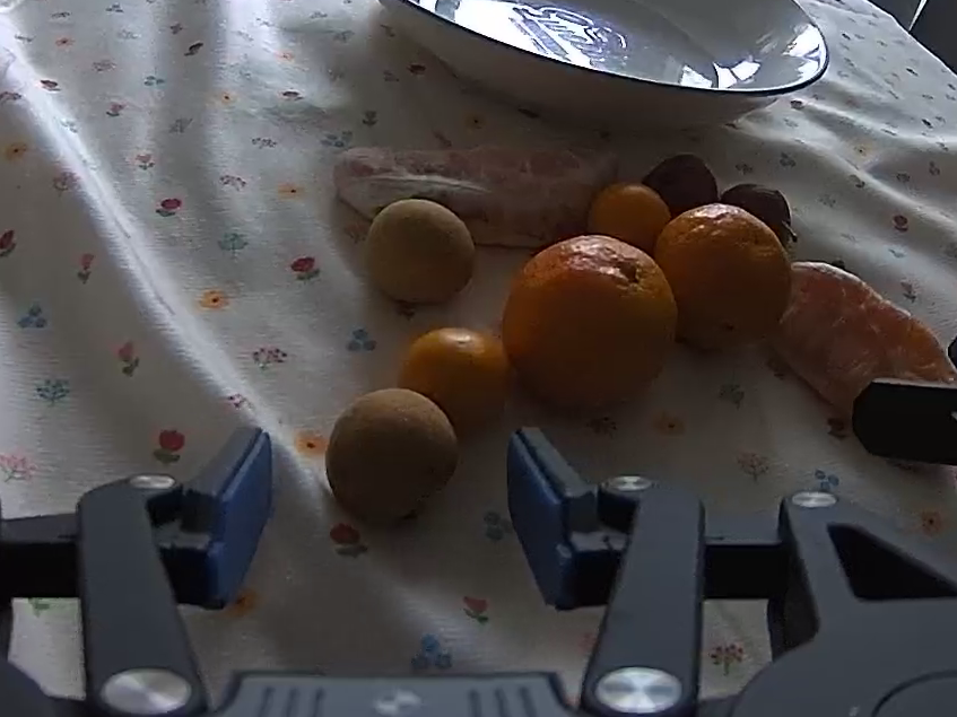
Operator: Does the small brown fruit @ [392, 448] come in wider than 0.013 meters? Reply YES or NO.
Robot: YES
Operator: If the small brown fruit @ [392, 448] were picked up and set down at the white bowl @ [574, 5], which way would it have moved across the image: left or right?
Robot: right
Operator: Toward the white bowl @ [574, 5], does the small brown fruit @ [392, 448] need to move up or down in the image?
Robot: up
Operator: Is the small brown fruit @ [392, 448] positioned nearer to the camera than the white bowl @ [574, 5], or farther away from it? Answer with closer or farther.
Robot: closer
